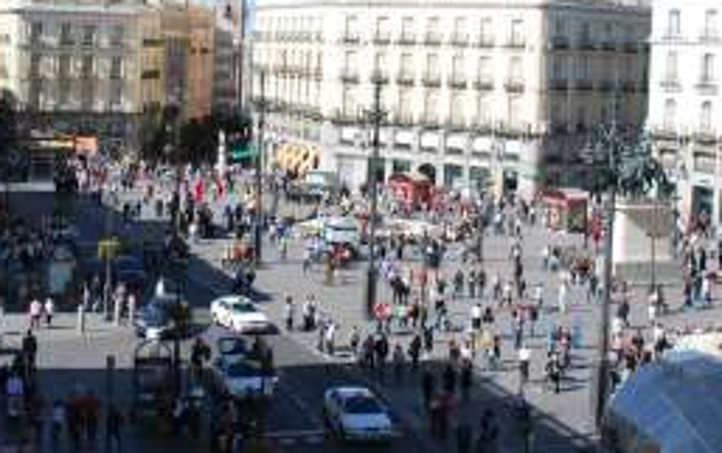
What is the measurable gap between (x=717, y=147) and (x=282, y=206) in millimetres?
18046

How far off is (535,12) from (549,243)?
55.8ft

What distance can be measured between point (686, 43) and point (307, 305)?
32.0 metres

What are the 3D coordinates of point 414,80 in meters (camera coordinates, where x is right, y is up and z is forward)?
(2.59, 7.13, 73.60)

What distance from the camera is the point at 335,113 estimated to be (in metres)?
78.5

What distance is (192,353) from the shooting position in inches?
1192

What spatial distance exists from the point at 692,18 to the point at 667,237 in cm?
2145

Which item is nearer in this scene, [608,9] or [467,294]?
[467,294]

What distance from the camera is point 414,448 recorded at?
81.9 ft

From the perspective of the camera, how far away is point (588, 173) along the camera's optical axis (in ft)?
201

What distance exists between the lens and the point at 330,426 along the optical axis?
25.6m

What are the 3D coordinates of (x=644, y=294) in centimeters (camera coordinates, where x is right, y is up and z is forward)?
(790, -186, 4285)

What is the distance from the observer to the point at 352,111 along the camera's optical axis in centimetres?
7739

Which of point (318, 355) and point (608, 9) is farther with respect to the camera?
point (608, 9)

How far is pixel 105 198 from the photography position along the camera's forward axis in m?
63.2

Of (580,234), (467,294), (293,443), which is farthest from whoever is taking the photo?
(580,234)

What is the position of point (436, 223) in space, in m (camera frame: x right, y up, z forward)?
(2.77, 0.12, 55.68)

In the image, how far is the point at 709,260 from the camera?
5138 centimetres

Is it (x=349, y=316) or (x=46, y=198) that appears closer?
(x=349, y=316)

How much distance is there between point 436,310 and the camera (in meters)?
37.2

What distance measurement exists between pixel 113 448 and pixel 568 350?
12.6 meters

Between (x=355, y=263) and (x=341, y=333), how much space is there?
1206cm

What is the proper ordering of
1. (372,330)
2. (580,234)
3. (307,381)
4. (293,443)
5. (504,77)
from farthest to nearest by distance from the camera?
(504,77)
(580,234)
(372,330)
(307,381)
(293,443)
